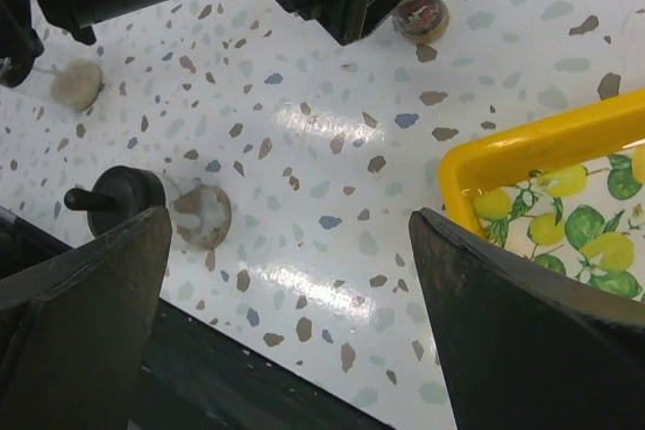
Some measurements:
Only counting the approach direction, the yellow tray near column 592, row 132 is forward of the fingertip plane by 0.09m.
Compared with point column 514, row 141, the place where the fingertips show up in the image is lower.
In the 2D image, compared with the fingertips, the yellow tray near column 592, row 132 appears higher.
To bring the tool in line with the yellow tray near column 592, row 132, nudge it right.
